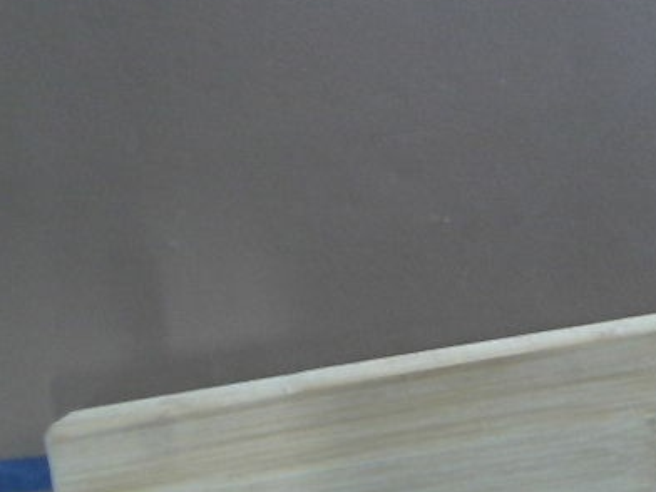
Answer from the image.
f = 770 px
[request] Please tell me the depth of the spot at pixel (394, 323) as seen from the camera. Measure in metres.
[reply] ~0.216 metres
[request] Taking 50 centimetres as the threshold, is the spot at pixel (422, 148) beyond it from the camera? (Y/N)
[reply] N
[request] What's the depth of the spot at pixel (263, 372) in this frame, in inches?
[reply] ~8.7 inches
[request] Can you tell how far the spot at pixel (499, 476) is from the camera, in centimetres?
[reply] ~19.6 centimetres
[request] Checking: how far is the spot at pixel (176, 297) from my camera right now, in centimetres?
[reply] ~22.2 centimetres
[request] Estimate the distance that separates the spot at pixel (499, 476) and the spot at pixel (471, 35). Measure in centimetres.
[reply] ~11.7 centimetres
